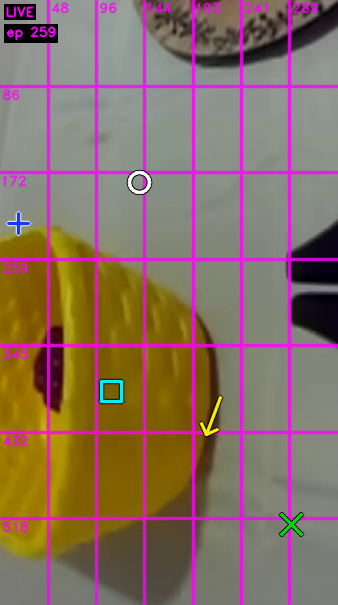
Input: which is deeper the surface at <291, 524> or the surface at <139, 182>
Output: the surface at <139, 182>
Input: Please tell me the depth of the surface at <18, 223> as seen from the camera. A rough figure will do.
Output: 643 mm
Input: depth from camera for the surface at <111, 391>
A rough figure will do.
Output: 333 mm
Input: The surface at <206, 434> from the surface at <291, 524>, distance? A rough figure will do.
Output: 86 mm
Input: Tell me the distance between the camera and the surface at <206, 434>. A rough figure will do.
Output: 402 mm
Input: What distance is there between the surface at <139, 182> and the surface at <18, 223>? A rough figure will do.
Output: 201 mm
